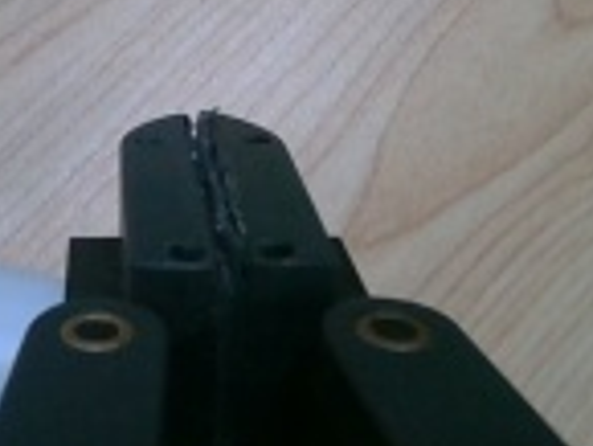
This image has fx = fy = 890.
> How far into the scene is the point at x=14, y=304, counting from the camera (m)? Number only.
0.097
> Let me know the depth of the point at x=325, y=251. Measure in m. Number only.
0.083
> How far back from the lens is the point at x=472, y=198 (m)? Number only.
0.148
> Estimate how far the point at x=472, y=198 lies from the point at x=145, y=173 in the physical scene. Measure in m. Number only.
0.070
